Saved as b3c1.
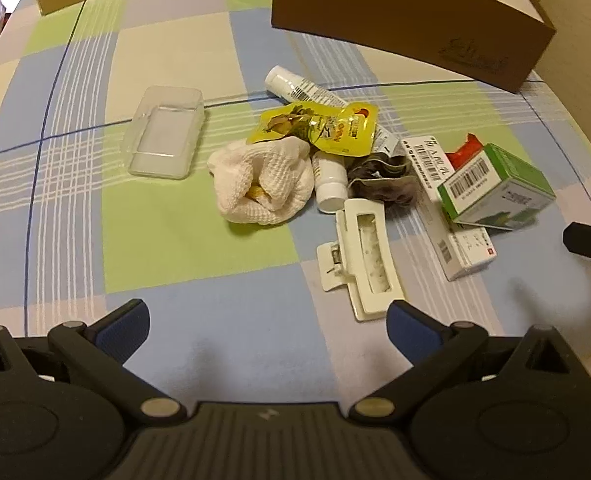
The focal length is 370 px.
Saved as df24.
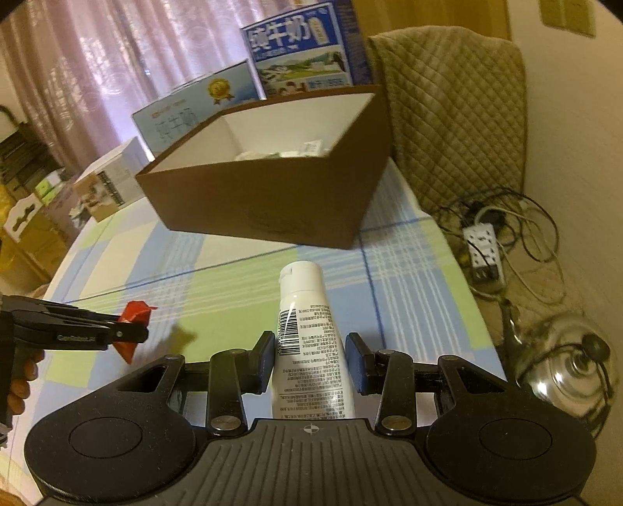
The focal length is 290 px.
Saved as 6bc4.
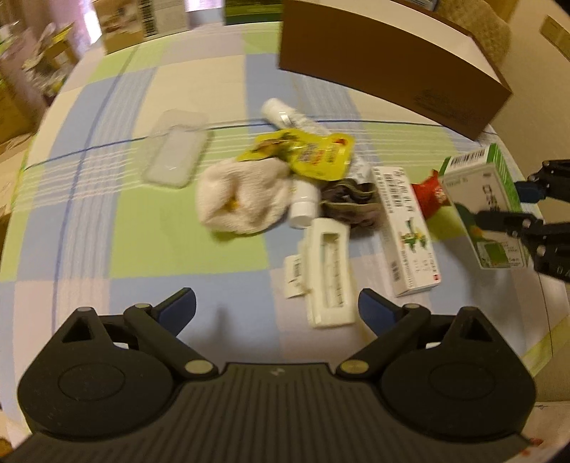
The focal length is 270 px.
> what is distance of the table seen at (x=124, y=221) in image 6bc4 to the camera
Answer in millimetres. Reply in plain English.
Measured from the camera, the table seen at (x=124, y=221) in image 6bc4 is 234mm away.
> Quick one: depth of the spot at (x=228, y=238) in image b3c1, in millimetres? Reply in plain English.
The spot at (x=228, y=238) in image b3c1 lies at roughly 274mm from the camera.
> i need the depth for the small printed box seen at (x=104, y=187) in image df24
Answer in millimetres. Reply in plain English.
The camera is separated from the small printed box seen at (x=104, y=187) in image df24 by 569mm.
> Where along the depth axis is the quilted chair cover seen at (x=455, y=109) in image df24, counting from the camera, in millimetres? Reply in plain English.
Looking through the camera, the quilted chair cover seen at (x=455, y=109) in image df24 is about 568mm away.
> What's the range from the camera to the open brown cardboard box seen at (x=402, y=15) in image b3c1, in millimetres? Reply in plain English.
The open brown cardboard box seen at (x=402, y=15) in image b3c1 sits 345mm from the camera.
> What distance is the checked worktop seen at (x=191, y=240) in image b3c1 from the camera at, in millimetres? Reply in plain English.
From the lens, the checked worktop seen at (x=191, y=240) in image b3c1 is about 271mm away.
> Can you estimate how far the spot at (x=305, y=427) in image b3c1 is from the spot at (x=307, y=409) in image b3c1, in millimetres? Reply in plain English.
The distance from the spot at (x=307, y=409) in image b3c1 to the spot at (x=305, y=427) in image b3c1 is 5mm.
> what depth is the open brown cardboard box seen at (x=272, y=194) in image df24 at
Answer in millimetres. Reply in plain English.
The open brown cardboard box seen at (x=272, y=194) in image df24 lies at roughly 302mm from the camera.
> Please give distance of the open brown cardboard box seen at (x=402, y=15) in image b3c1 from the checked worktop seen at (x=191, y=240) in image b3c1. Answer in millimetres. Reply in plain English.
Measured point to point, the open brown cardboard box seen at (x=402, y=15) in image b3c1 and the checked worktop seen at (x=191, y=240) in image b3c1 are 331mm apart.
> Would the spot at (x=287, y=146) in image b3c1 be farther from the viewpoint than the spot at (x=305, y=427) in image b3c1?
Yes
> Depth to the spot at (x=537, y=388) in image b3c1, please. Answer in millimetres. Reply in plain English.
The distance from the camera to the spot at (x=537, y=388) in image b3c1 is 60mm.
